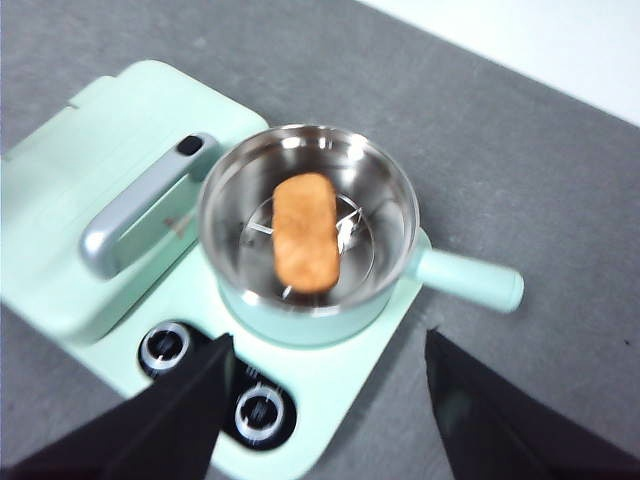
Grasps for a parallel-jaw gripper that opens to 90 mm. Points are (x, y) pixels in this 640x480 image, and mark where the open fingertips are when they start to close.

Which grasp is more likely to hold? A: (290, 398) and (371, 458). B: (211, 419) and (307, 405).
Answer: B

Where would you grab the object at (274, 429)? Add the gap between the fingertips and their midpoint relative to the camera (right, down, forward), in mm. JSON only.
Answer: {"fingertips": [[228, 416], [292, 411]], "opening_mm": 46, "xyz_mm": [-48, 126, 325]}

